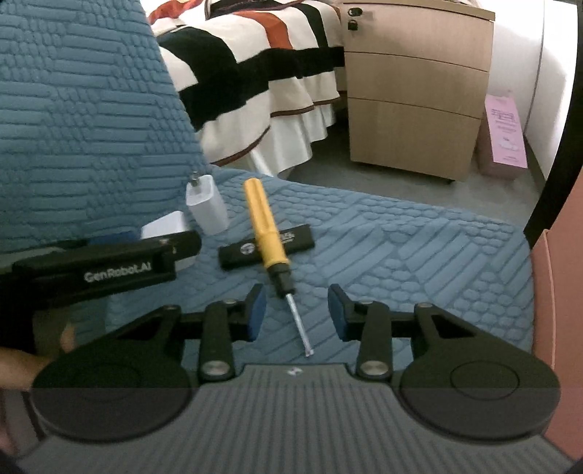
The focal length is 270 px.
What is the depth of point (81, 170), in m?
0.188
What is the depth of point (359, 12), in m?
0.497
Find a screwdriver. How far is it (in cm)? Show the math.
Position in the image: (276, 262)
Edge pixels: (267, 271), (289, 264)
Apparent span = √((289 − 267)² + (271 − 264)²) = 23 px
True span ≈ 1.7 cm
Distance = focal length × true span ÷ apparent span = 270 × 1.7 ÷ 23 = 20.0 cm
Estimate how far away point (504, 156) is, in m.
0.697
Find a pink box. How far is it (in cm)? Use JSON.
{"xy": [501, 142], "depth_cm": 70.5}
